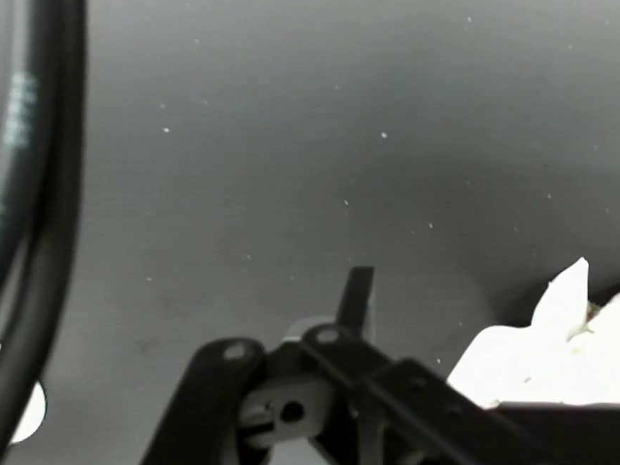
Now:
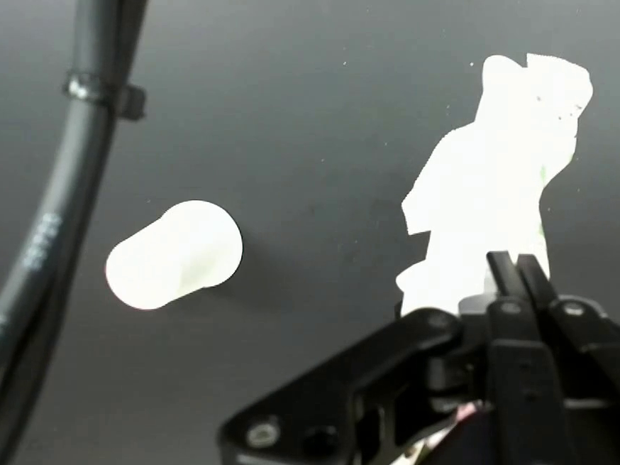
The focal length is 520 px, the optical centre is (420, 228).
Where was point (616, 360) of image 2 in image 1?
on the gripper
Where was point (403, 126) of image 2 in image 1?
[277, 234]
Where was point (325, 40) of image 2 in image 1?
[129, 94]
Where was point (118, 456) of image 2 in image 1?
out of view
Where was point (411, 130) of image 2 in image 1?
[289, 240]
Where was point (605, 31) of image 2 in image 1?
[617, 89]
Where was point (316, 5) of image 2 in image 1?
[106, 33]
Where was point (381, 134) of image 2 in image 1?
[241, 245]
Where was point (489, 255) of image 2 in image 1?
moved
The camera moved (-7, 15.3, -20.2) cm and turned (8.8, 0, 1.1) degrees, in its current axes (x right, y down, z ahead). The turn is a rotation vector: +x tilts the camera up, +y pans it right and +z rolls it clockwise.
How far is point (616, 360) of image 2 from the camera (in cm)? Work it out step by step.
In image 1: it moves with the camera, so can't triangulate
Depth ~ 9.9 cm
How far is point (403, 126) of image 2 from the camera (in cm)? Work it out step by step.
In image 1: (277, 234)
Lens distortion: small
Without the rotation = (277, 234) rotated by (-8.8, 0, -1.1) degrees = (276, 317)
Parallax in y = 317 - 126 = 191 px
Pixels from centre = 317 - 228 = 89 px
Depth = (focal length * move down - pixels from centre * move ahead) / parallax = (520 * 15.3 - 89 * (-20.2)) / 191 = (7956 - (-1797.8)) / 191 = 9753.8 / 191 = 51.1 cm
